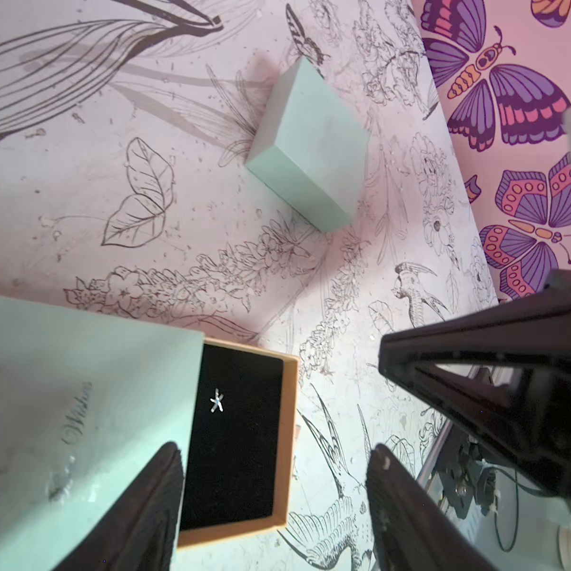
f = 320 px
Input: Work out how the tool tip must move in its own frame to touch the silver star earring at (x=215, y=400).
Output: 1.3 in left, 1.8 in down, 2.6 in forward.
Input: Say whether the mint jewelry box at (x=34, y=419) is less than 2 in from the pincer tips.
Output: No.
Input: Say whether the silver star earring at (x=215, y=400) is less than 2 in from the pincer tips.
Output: No.
